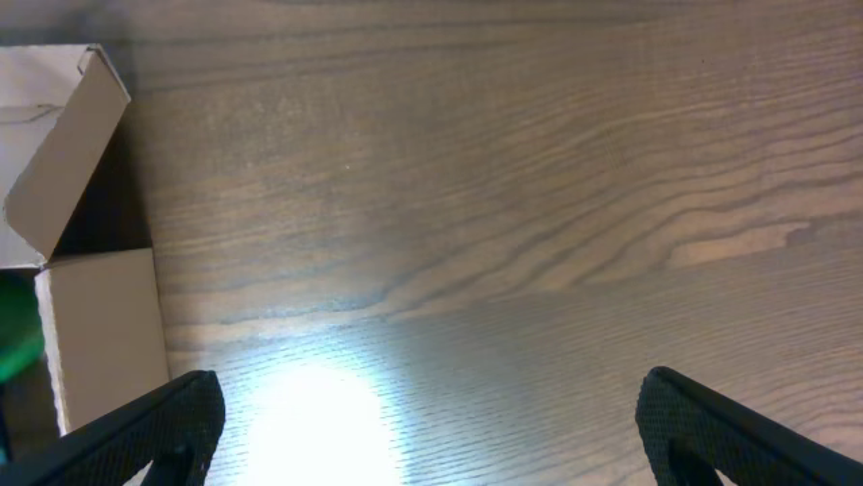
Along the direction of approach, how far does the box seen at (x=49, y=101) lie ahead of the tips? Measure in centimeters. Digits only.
24.6
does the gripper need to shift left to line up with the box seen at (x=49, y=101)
Yes.
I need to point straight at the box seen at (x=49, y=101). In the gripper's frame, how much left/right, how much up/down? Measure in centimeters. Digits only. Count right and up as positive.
-26.9, 3.3
